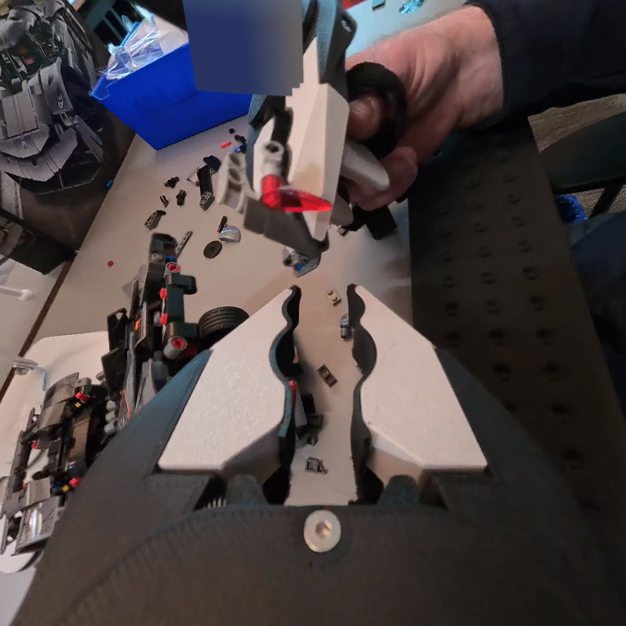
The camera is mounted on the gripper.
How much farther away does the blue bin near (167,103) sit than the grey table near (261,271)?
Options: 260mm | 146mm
146mm
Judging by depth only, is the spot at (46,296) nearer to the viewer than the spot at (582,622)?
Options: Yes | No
No
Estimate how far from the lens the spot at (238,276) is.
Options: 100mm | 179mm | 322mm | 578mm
322mm
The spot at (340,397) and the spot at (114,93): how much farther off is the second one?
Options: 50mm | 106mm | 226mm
226mm
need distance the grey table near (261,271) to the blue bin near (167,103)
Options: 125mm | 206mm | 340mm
340mm
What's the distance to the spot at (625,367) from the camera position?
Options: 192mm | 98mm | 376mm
192mm
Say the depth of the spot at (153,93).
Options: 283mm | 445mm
445mm
